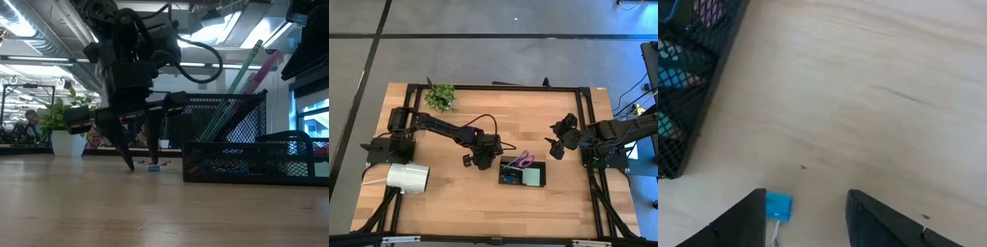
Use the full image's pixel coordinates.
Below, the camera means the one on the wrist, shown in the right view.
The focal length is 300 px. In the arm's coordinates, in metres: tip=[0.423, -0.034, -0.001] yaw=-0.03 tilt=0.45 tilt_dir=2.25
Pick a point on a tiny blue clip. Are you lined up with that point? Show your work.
Tiny blue clip: at (777, 207)
Going straight down, the gripper lands at: (809, 200)
Gap right in the picture ≈ -0.012 m
Gap up in the picture ≈ -0.002 m
Picture right, in the arm's axes = (cos(yaw), sin(yaw)) = (cos(-0.03), sin(-0.03)) = (1.000, -0.030)
Picture up, in the arm's axes = (-sin(yaw), cos(yaw)) = (0.030, 1.000)
Move = gap right × picture right + gap up × picture up = -0.012 × (1.000, -0.030) + (-0.002) × (0.030, 1.000) = (-0.012, -0.002) m
Goal = tip + move = (0.423, -0.034) + (-0.012, -0.002) = (0.411, -0.036) m
Distance to move = √((-0.012)² + (-0.002)²) = 0.012 m
Lined up (within 0.02 m)? 0.012 < 0.02, so yes
